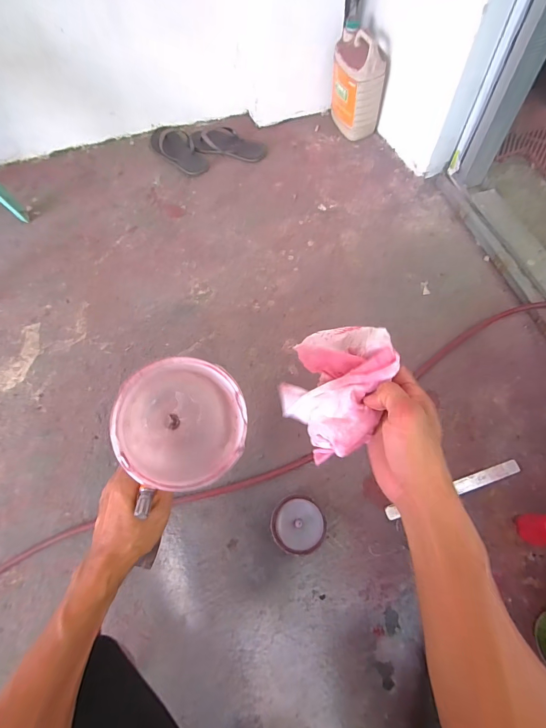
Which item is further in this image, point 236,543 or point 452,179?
point 452,179

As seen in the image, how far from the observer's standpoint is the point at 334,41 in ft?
3.597

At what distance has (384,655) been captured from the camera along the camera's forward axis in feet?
1.985

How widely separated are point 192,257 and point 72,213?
0.453 metres

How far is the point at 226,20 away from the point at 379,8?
45.5 centimetres

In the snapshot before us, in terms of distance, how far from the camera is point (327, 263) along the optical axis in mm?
970

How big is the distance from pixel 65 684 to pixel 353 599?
491 mm

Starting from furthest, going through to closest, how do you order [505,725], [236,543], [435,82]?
[435,82] → [236,543] → [505,725]

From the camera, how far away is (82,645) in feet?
1.073

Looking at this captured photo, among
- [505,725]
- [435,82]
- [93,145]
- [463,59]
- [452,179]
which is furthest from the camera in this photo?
[93,145]

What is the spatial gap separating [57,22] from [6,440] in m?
1.167

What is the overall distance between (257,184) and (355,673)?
122.7 centimetres

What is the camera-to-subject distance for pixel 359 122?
1138 millimetres

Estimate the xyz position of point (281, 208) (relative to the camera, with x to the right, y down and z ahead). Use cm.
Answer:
(2.4, -47.1, 106.5)

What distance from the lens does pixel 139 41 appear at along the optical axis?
1070mm

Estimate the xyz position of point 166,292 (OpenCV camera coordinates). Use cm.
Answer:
(-29.3, -19.7, 96.6)

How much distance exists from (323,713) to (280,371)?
0.617m

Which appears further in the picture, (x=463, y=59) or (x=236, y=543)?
(x=463, y=59)

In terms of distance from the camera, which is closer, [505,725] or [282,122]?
[505,725]

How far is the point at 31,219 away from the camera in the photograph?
1117 millimetres

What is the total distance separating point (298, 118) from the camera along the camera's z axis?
1.251m

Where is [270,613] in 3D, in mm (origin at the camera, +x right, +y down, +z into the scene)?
(-5, 454, 637)

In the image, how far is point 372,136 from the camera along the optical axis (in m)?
1.185
